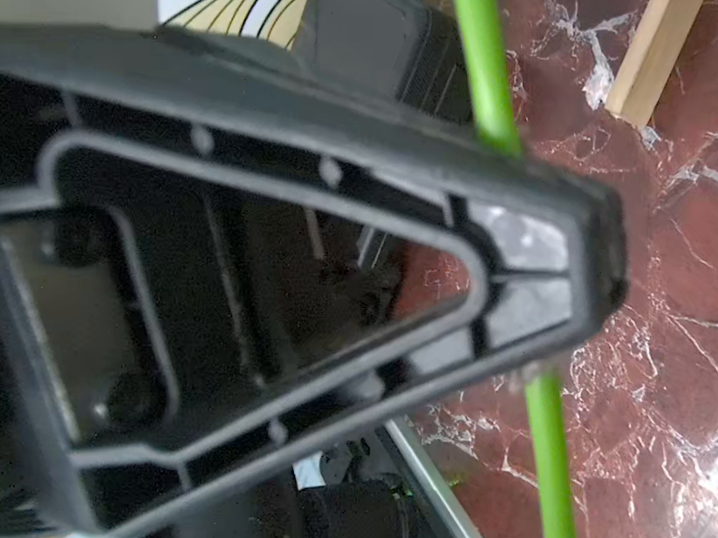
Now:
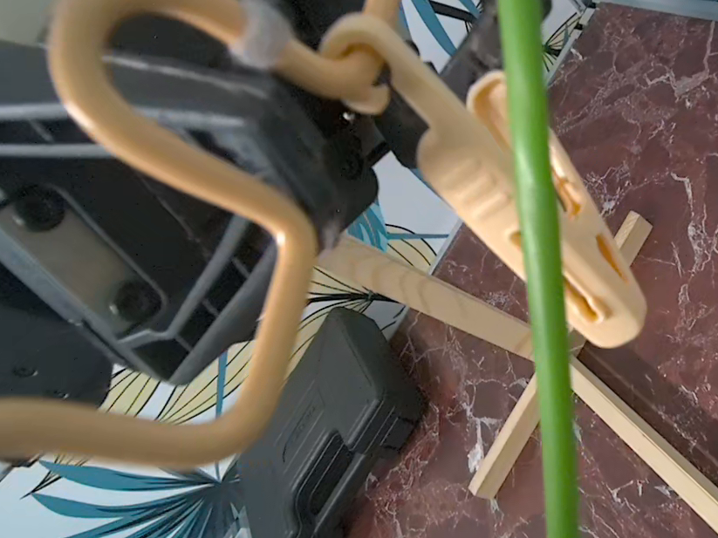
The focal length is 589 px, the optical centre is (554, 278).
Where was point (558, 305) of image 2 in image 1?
moved
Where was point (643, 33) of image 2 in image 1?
out of view
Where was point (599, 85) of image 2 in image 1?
out of view
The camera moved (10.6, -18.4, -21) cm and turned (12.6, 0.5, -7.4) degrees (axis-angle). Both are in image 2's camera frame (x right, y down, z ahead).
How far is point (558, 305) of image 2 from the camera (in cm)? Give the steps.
Match in image 1: it moved, so can't triangulate
Estimated depth ≈ 7.6 cm
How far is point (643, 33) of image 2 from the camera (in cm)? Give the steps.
Match in image 1: out of view, so can't triangulate
Estimated depth ≈ 63.2 cm
